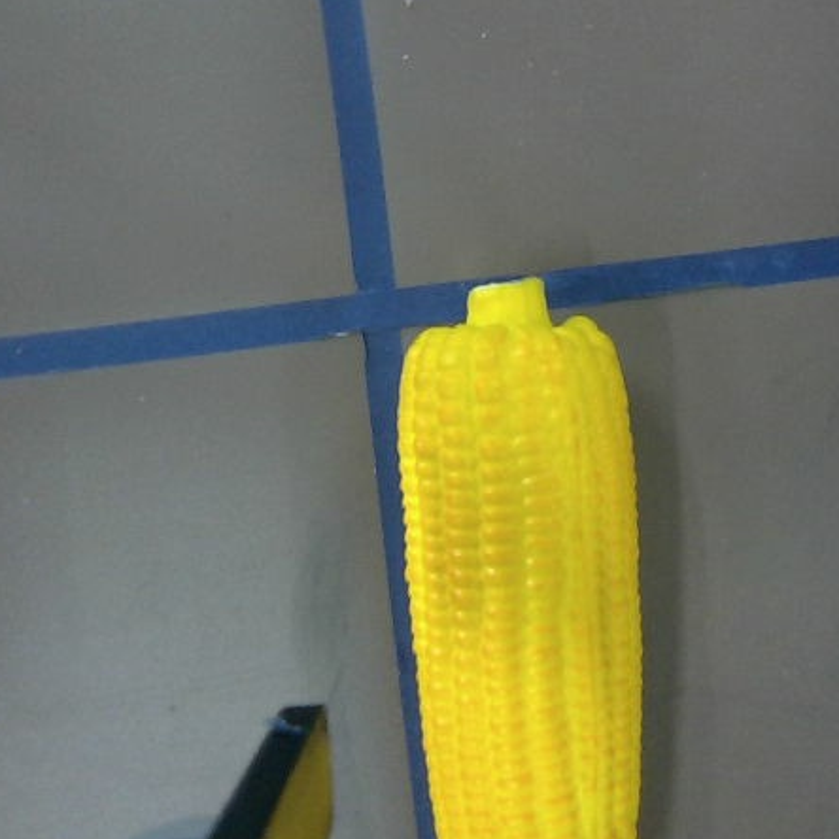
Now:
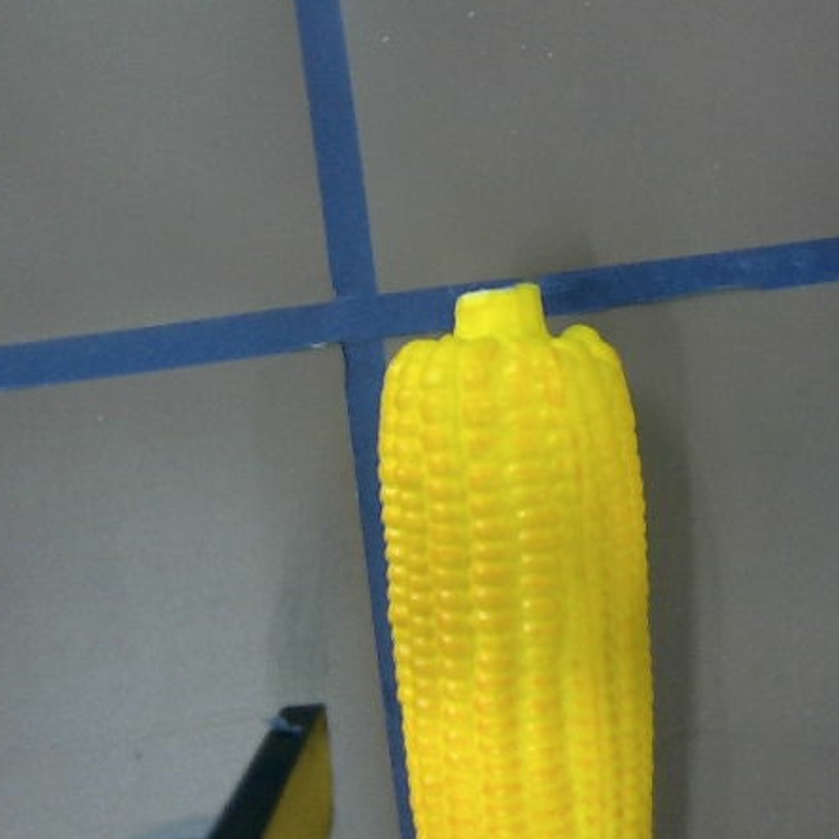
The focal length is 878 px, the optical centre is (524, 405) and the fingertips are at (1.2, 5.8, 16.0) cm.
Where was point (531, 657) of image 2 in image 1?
[534, 609]
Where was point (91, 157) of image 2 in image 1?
[137, 161]
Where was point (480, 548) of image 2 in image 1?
[489, 511]
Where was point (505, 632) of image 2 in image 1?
[511, 586]
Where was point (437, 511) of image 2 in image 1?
[451, 478]
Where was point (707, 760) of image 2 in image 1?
[691, 716]
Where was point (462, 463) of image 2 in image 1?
[473, 436]
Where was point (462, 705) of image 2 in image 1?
[471, 652]
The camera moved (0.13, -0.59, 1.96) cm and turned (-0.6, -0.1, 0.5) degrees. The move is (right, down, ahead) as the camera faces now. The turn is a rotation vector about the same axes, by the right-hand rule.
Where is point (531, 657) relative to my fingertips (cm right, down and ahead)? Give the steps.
Match in image 1: (534, 609)
Lens distortion: small
With the camera's turn undone = (534, 609) rotated by (0.6, 0.1, -0.5) degrees = (537, 599)
Parallax in y = 599 - 657 = -58 px
Pixels from centre = 599 - 405 = 194 px
Depth = (focal length * move down - pixels from centre * move ahead) / parallax = (878 * (-0.59) - 194 * 1.96) / (-58) = (-518.02 - 380.24) / (-58) = -898.26 / (-58) = 15.5 cm
Right of the camera = (x - centre x) * depth / focal length = (531 - 524) * 15.5 / 878 = 0.1 cm
Down from the camera = (y - centre y) * depth / focal length = (657 - 405) * 15.5 / 878 = 4.4 cm
Offset = (right, down, depth) - fingertips = (0.1, 4.4, 15.5) - (1.2, 5.8, 16.0) = (-1.1, -1.4, -0.5) cm
Between the fingers? maybe
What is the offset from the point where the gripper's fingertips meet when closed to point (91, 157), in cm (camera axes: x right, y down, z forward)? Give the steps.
Match in image 1: (137, 161)
Lens distortion: small
With the camera's turn undone = (137, 161) rotated by (0.6, 0.1, -0.5) degrees = (136, 155)
Parallax in x = 136 - 91 = 45 px
Pixels from centre = 136 - 524 = -388 px
Depth = (focal length * move right - pixels from centre * move ahead) / parallax = (878 * 0.13 - (-388) * 1.96) / 45 = (114.14 - (-760.48)) / 45 = 874.62 / 45 = 19.4 cm
Right of the camera = (x - centre x) * depth / focal length = (91 - 524) * 19.4 / 878 = -9.6 cm
Down from the camera = (y - centre y) * depth / focal length = (157 - 405) * 19.4 / 878 = -5.5 cm
Offset = (right, down, depth) - fingertips = (-9.6, -5.5, 19.4) - (1.2, 5.8, 16.0) = (-10.8, -11.3, 3.4) cm
Between the fingers? no
